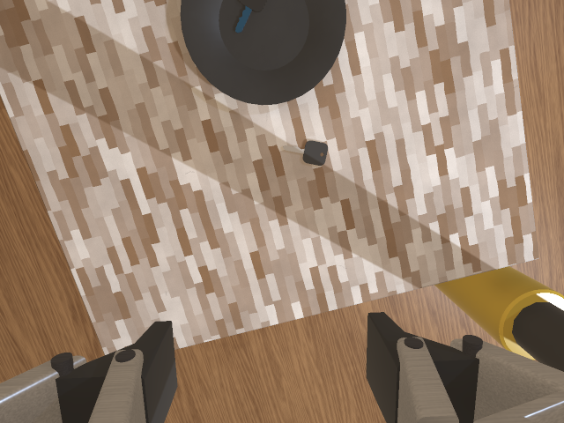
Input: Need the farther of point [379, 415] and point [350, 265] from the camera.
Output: point [379, 415]
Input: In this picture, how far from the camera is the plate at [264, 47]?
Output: ~0.360 m
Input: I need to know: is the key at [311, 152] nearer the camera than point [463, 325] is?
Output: yes
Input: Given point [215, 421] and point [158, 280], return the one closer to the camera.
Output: point [158, 280]
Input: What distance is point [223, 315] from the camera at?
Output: ~0.422 m
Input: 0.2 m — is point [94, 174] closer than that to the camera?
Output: no
